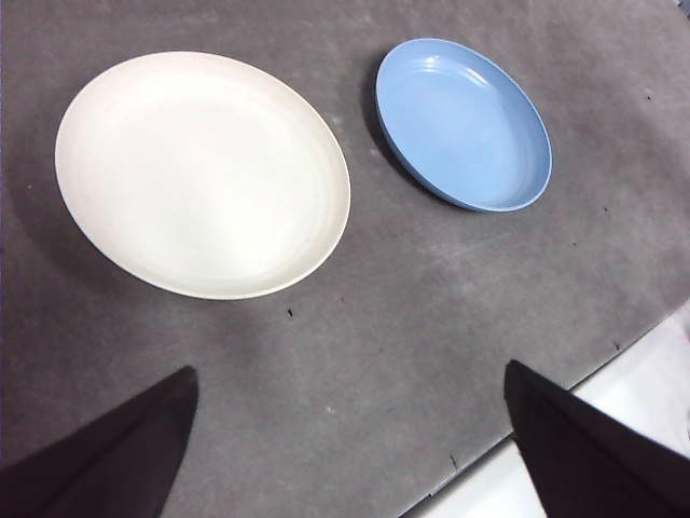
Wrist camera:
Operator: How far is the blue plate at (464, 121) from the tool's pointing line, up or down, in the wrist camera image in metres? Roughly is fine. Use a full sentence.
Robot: According to the wrist camera, the blue plate at (464, 121) sits relative to the claw's center line at 0.03 m up.
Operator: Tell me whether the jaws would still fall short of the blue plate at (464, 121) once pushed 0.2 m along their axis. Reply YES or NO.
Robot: YES.
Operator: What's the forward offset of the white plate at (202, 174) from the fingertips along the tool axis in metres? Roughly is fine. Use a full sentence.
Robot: The axial distance from the jaws to the white plate at (202, 174) is 0.26 m.
